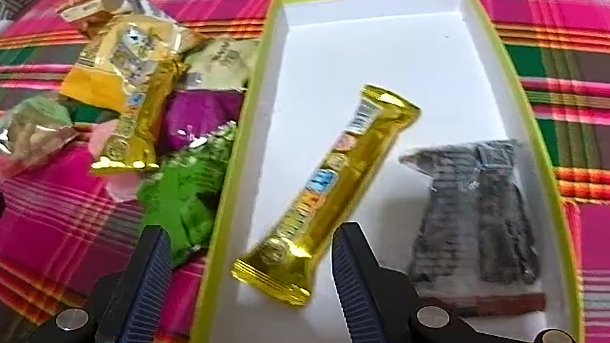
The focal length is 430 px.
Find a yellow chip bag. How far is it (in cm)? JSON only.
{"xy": [127, 49], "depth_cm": 31.8}
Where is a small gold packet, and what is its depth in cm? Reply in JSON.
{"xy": [279, 267], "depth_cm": 18.5}
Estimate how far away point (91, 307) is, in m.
0.080
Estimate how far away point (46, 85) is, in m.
0.412
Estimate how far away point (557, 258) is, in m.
0.141
